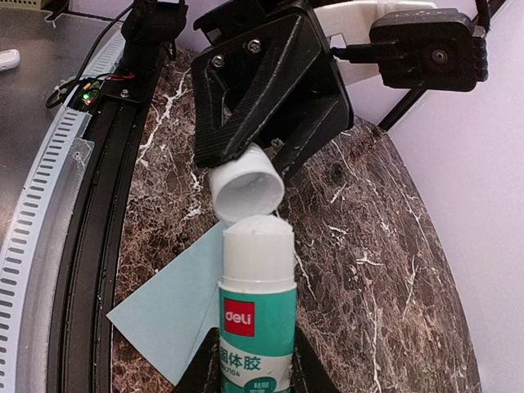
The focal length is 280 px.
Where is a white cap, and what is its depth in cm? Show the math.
Location: (246, 184)
Edge pixels: (214, 209), (274, 170)
Span in the image = √((274 - 214)² + (209 - 170)²) = 72 px
Real span ≈ 2.4 cm
Depth = focal length · real span / span in the image = 280 · 2.4 / 72 = 9.3 cm
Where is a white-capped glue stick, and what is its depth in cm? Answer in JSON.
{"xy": [257, 286], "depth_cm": 7.1}
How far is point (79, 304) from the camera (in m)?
0.21
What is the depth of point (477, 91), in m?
0.57
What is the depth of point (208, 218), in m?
0.34
